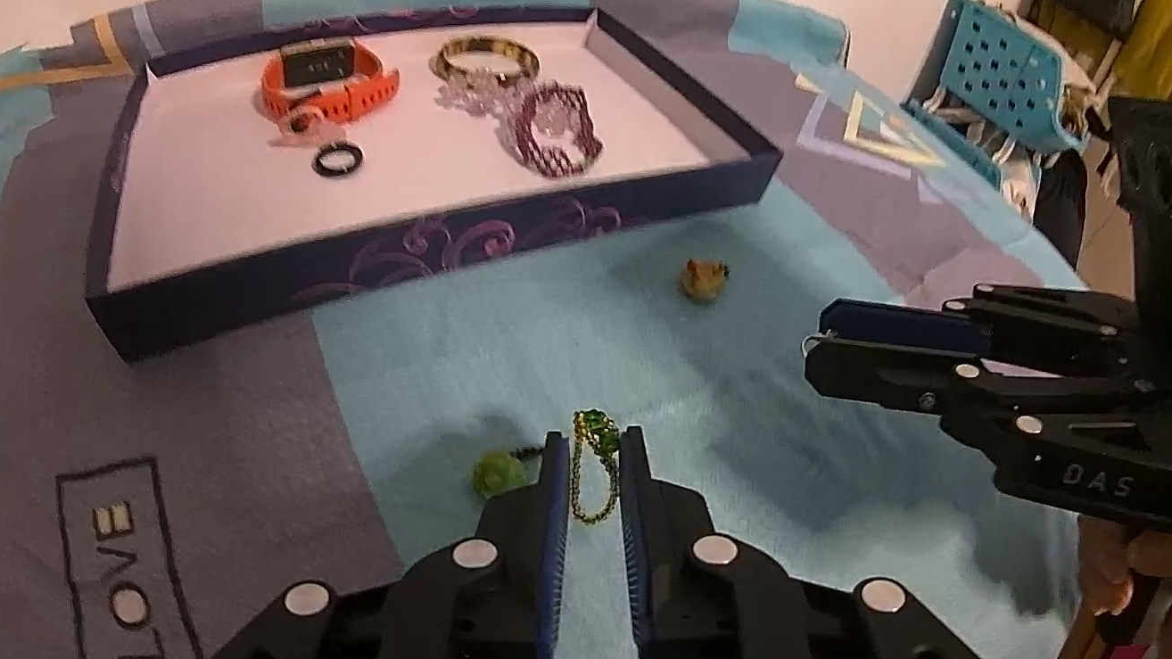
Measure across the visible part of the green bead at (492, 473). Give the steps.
Real size ≈ 1.5 cm
Edge pixels: (471, 482), (522, 463)
Size in pixels = sqrt((522 - 471)^2 + (482 - 463)^2) = 54 px
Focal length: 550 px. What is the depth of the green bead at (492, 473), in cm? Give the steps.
Depth = focal length * real size / size in pixels = 550 * 1.5 / 54 = 15.3 cm
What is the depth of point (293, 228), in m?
0.189
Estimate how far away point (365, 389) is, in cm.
15.7
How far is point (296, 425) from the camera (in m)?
0.142
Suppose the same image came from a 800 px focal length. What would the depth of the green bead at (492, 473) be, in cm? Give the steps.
Depth = focal length * real size / size in pixels = 800 * 1.5 / 54 = 22.2 cm
